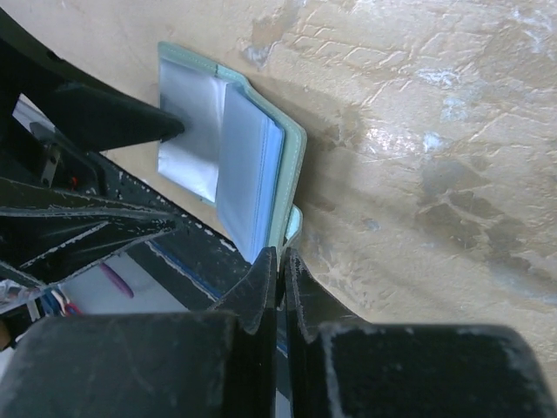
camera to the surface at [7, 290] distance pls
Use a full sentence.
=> The depth of the surface at [7, 290] is 63.7 cm.
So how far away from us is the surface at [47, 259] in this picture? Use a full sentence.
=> From the viewpoint of this photo, the surface at [47, 259] is 17.9 cm away.
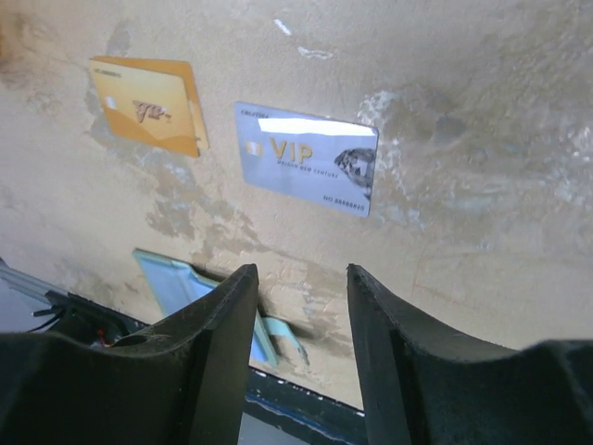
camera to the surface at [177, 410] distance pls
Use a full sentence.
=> The depth of the surface at [177, 410] is 6.1 cm.
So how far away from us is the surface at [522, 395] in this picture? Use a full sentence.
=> From the viewpoint of this photo, the surface at [522, 395] is 3.7 cm away.
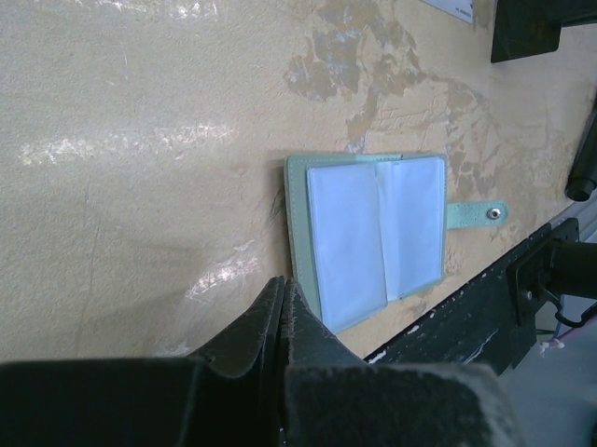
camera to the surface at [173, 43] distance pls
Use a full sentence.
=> The depth of the surface at [173, 43] is 15.8 cm.
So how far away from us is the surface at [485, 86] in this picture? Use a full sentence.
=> From the viewpoint of this photo, the surface at [485, 86] is 33.2 cm away.
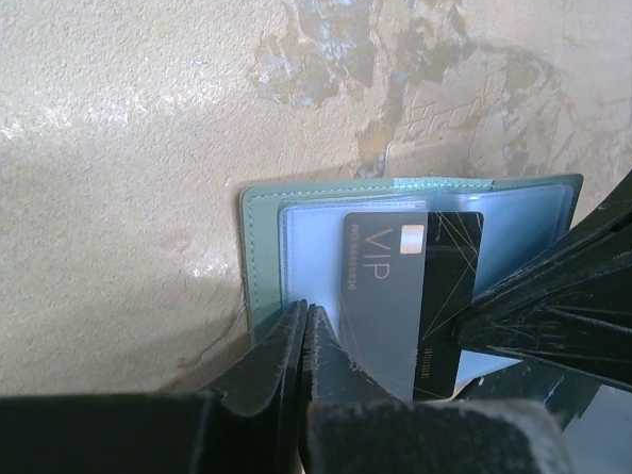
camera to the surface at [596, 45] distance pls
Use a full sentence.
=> The depth of the surface at [596, 45] is 29.9 cm.
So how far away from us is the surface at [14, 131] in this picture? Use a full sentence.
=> From the viewpoint of this photo, the surface at [14, 131] is 10.0 cm away.
